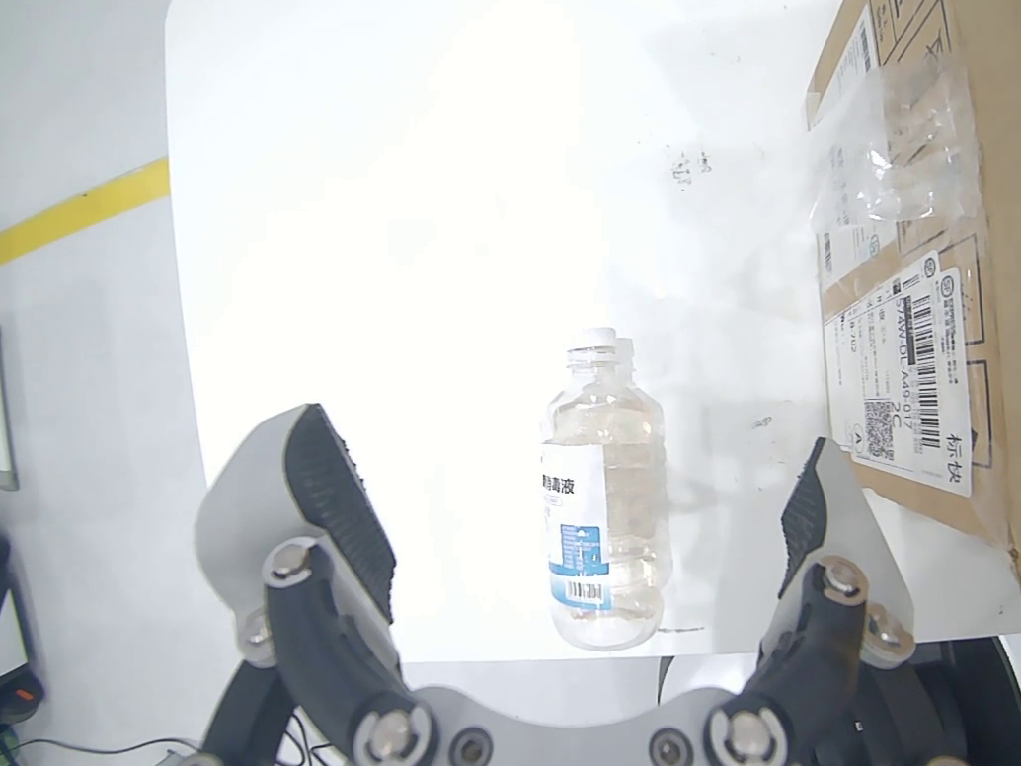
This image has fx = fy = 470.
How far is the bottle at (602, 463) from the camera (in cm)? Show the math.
Actual size ≈ 17.8 cm
Edges: (594, 329), (613, 649)
Apparent size = √((613 - 594)² + (649 - 329)²) = 321 px
Depth = focal length · actual size / apparent size = 470 · 17.8 / 321 = 26.1 cm
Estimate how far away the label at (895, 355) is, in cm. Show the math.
Actual size ≈ 8.2 cm
Edges: (890, 279), (905, 476)
Apparent size = √((905 - 890)² + (476 - 279)²) = 198 px
Depth = focal length · actual size / apparent size = 470 · 8.2 / 198 = 19.5 cm
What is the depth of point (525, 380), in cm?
32.2
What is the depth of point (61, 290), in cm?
114.9
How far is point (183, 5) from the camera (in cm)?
35.7
